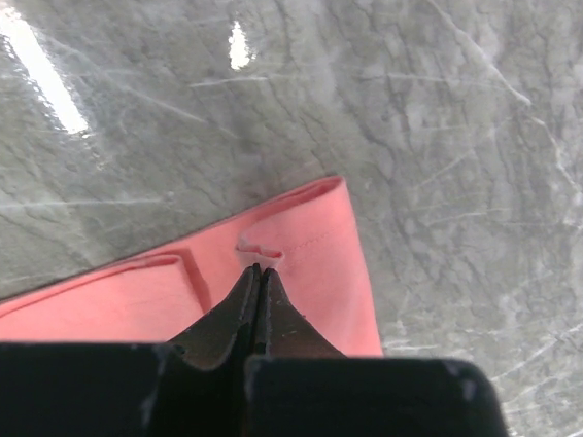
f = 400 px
The z-distance from the camera to pixel <500, 46> is eighteen centimetres.
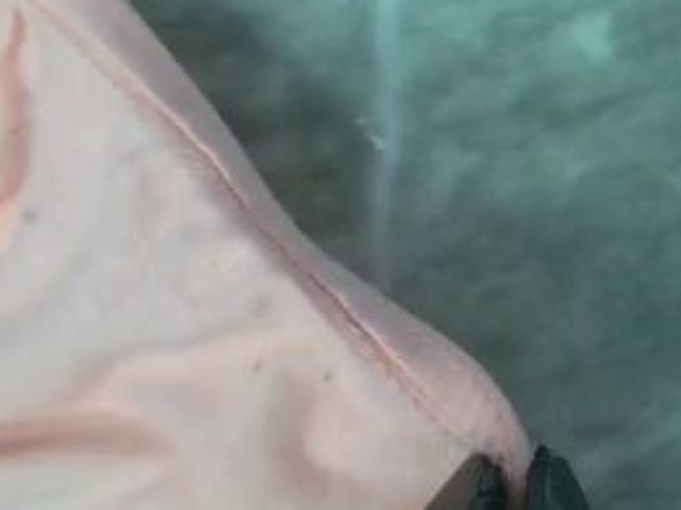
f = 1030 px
The z-distance from the camera to pixel <653, 137> is eighteen centimetres.
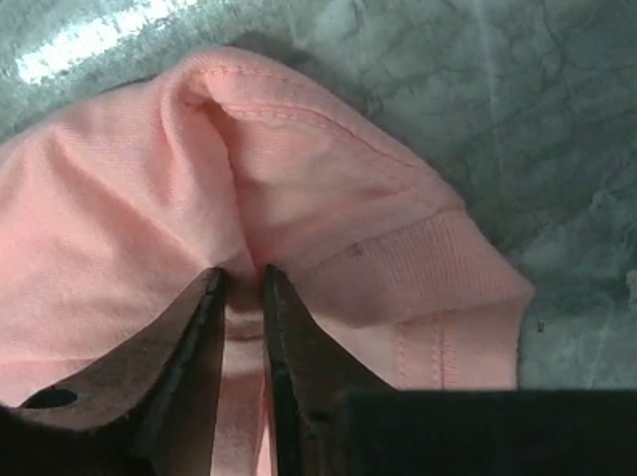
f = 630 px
The z-distance from the camera to pixel <125, 279> is fifteen centimetres.
